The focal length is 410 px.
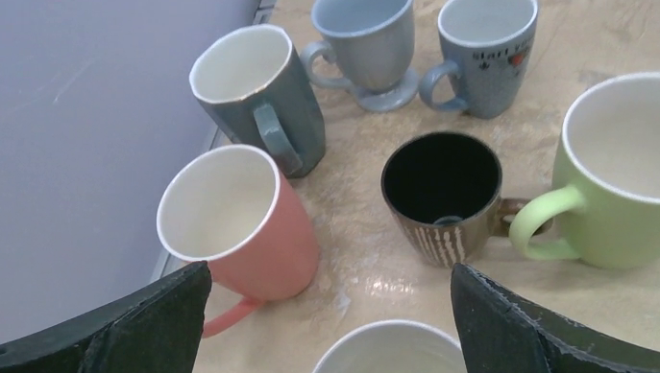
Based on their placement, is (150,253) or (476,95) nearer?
(476,95)

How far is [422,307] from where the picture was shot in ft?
0.91

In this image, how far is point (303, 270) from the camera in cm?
29.1

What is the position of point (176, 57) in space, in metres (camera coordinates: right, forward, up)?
(-0.168, 0.466, 0.141)

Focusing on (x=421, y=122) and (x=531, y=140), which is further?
(x=421, y=122)

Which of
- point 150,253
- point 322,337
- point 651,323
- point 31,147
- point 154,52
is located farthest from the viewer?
point 154,52

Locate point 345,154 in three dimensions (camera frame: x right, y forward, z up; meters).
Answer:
(0.014, 0.377, 0.028)

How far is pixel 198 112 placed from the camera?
481 mm

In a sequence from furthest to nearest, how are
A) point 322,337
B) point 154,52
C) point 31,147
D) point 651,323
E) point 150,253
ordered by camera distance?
point 154,52 > point 150,253 > point 31,147 > point 322,337 > point 651,323

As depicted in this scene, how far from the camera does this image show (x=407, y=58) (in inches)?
13.86

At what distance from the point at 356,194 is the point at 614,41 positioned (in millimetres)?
266

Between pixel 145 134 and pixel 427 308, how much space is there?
31.4 cm

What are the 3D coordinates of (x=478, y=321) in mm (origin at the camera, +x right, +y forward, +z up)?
(42, 112, -38)

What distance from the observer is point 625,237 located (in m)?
0.20

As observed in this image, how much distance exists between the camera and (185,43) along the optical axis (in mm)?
481

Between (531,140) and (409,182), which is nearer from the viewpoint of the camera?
(409,182)

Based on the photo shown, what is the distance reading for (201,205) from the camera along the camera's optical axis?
28.1cm

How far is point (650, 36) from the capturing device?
0.35m

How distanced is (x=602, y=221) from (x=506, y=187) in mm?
112

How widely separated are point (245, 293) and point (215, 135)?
0.774 feet

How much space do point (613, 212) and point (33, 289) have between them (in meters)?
0.38

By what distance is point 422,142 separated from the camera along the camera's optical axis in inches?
9.79

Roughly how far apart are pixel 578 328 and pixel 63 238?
362 millimetres
